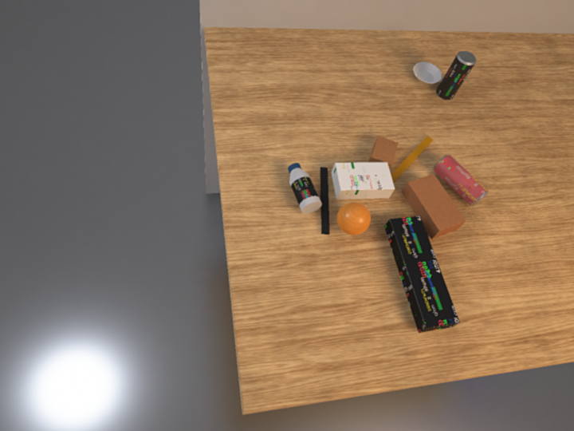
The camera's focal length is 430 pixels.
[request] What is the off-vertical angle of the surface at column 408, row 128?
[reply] ~90°
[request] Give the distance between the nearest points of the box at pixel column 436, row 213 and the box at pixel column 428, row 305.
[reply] ~1.7 centimetres
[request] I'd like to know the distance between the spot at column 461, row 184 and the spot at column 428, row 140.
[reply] ~16.9 centimetres
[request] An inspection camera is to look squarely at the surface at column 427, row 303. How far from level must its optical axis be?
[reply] ~90°
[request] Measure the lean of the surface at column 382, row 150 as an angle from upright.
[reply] ~90°
